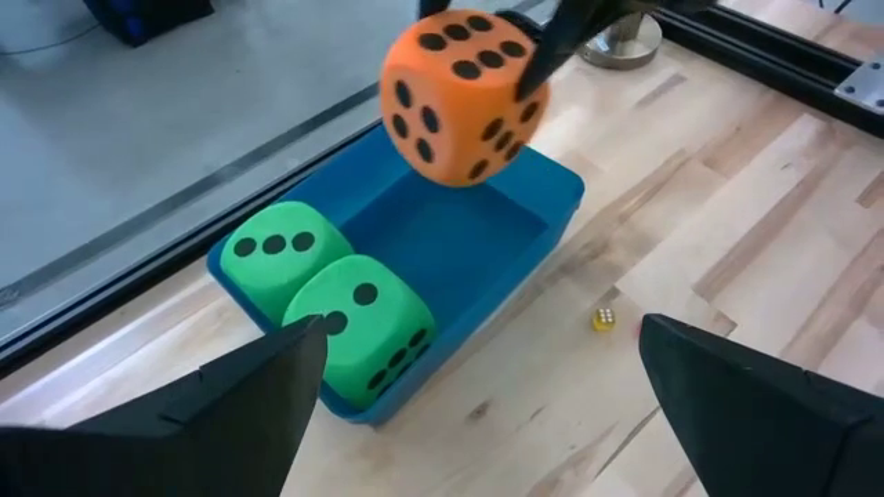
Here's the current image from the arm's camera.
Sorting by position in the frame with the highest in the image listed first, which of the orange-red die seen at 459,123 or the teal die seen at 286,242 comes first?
the orange-red die
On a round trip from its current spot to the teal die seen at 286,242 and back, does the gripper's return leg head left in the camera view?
no
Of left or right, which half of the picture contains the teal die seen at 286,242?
left
